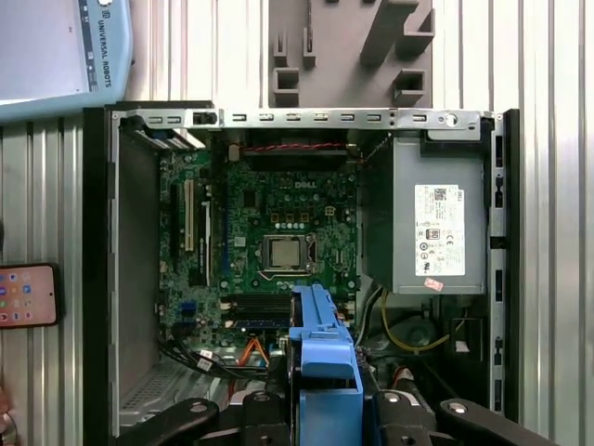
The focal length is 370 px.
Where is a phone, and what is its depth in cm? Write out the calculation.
Position in the image: (30, 287)
Opposite edges: (30, 264), (30, 326)
Apparent size = 326 − 264 = 62 px
Real size ≈ 7.8 cm
Depth = focal length × real size ÷ apparent size = 370 × 7.8 ÷ 62 = 46.5 cm
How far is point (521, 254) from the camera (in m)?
0.478
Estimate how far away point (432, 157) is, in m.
0.313
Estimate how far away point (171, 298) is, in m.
0.451
